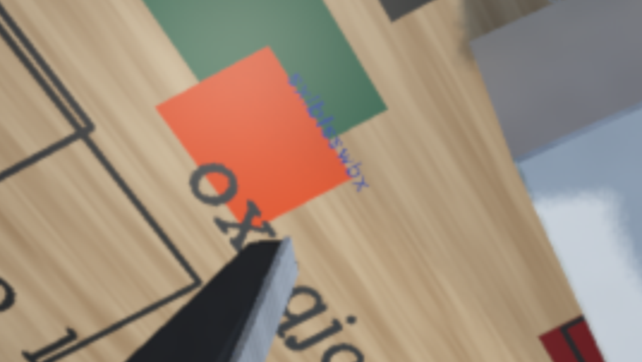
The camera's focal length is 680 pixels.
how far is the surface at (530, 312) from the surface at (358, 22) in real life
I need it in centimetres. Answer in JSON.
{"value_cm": 11.6}
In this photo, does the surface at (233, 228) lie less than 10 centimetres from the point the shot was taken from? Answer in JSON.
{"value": false}
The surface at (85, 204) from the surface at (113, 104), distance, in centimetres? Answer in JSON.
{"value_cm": 3.5}
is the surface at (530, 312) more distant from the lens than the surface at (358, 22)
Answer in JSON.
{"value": true}
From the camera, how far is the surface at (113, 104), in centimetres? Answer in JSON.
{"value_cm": 21.9}
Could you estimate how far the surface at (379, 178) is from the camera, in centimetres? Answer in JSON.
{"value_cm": 21.8}
